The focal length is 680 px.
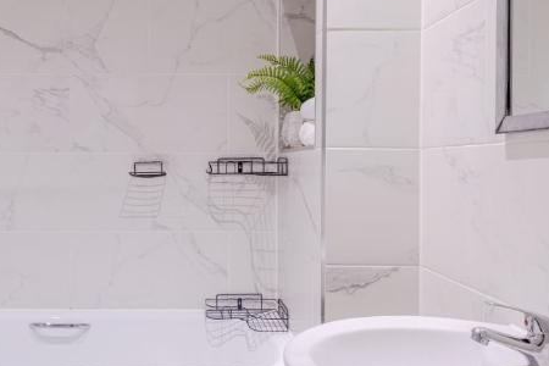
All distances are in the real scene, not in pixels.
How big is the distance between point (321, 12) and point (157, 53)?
0.99 metres

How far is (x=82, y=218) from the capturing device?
8.80ft

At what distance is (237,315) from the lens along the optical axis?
267 centimetres

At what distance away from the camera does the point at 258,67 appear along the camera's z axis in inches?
108

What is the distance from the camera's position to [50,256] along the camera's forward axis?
2.66 meters

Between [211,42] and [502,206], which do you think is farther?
[211,42]

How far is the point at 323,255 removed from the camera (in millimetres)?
1911

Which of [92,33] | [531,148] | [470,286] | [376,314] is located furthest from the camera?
[92,33]

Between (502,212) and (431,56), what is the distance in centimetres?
55

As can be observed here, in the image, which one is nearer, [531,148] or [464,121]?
[531,148]

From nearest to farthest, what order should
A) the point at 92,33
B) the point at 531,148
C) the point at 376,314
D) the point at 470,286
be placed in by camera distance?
the point at 531,148 → the point at 470,286 → the point at 376,314 → the point at 92,33

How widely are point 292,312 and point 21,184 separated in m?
1.19

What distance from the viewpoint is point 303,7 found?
2.72 metres

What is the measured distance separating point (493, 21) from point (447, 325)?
65cm

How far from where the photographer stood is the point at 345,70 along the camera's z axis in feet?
6.19

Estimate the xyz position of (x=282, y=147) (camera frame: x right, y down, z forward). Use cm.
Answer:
(2, -14, 269)

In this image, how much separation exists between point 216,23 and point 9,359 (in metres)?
1.52

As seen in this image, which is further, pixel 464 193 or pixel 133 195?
pixel 133 195

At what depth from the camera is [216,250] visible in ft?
9.09

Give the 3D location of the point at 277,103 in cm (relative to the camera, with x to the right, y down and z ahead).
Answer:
(0, -33, 275)

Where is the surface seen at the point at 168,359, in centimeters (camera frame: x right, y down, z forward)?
(-42, 69, 263)

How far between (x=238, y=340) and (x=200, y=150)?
769 mm

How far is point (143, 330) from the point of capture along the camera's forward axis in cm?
267
